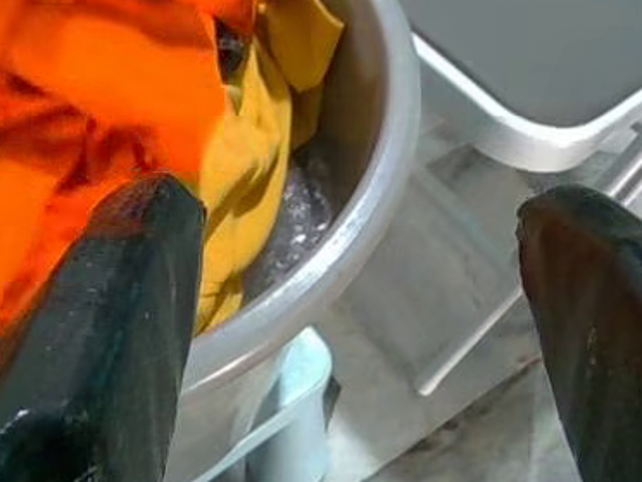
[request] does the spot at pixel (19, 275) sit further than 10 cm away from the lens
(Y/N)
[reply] Y
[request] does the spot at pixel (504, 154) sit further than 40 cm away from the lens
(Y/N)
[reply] Y
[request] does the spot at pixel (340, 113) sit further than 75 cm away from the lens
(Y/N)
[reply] N
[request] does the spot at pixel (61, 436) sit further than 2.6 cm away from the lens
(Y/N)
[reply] Y
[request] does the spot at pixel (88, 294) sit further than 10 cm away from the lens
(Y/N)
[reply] N
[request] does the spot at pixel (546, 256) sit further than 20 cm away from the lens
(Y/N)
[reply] N
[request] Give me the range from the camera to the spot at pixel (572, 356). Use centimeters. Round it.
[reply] 9 cm
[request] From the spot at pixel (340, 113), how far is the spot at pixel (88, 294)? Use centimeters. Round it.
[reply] 30 cm
